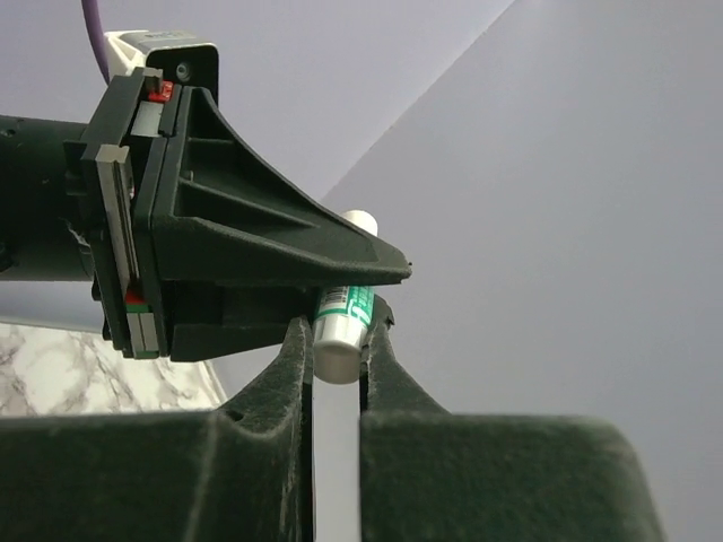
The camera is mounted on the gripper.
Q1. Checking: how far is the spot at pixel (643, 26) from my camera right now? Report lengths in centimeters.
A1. Maybe 63.2 cm.

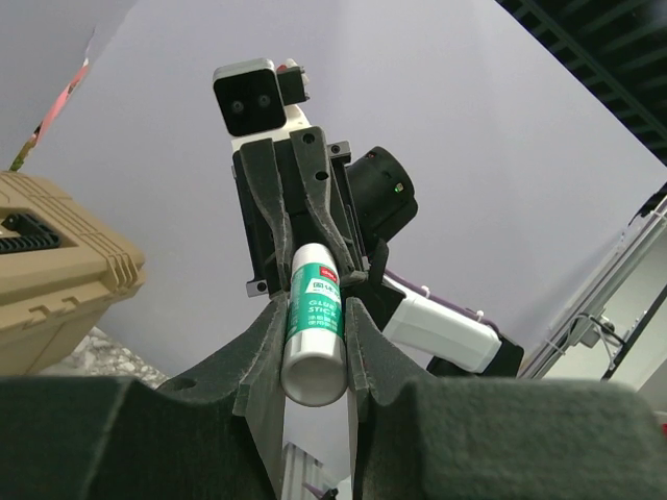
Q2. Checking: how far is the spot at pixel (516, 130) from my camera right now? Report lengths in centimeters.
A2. Maybe 77.7 cm.

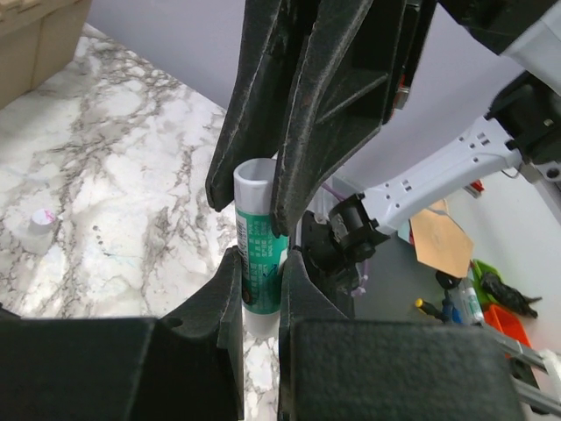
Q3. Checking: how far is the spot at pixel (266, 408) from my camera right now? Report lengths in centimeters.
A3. Maybe 40.9 cm.

